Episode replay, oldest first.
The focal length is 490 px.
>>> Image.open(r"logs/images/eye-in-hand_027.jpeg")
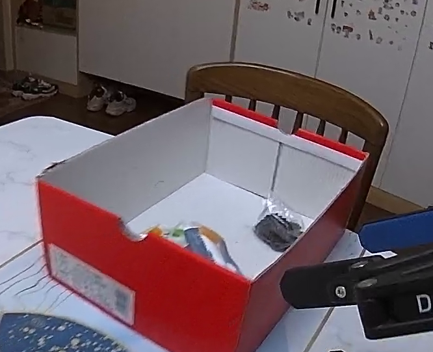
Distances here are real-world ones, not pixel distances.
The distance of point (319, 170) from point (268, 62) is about 1710 mm.
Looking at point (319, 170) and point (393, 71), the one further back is point (393, 71).
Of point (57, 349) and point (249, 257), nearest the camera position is point (57, 349).
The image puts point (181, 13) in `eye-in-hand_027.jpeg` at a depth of 2316 mm.
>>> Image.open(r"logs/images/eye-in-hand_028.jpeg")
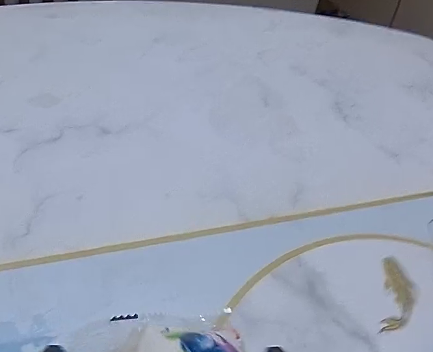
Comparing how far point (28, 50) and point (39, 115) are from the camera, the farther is point (28, 50).
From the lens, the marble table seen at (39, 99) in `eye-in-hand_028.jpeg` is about 305 mm away.
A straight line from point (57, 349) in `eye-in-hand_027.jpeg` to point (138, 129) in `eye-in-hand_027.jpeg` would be 238 mm long.
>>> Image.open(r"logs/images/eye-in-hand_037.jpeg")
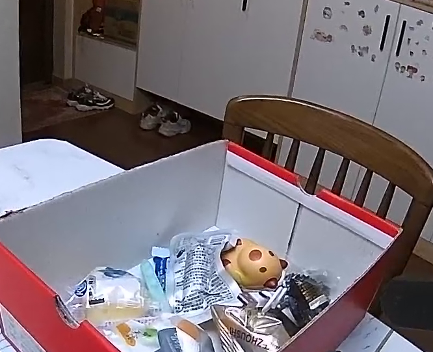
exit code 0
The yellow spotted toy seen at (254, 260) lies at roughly 434 mm from the camera.
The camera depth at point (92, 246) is 422 mm.
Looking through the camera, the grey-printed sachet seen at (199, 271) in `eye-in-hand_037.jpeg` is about 427 mm away.
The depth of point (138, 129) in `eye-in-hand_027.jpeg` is 503 mm.
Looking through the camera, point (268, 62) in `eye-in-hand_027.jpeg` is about 2187 mm away.
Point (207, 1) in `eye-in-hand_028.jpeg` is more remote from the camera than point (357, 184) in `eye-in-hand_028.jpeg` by 880 mm.
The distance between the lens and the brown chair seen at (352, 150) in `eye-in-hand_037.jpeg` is 919 mm.
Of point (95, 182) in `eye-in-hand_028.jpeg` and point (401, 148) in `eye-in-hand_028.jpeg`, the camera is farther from point (401, 148) in `eye-in-hand_028.jpeg`.
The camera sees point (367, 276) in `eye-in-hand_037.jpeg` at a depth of 359 mm.
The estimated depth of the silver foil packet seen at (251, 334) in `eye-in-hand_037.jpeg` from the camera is 365 mm.
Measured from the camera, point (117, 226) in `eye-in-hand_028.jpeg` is 235 mm away.
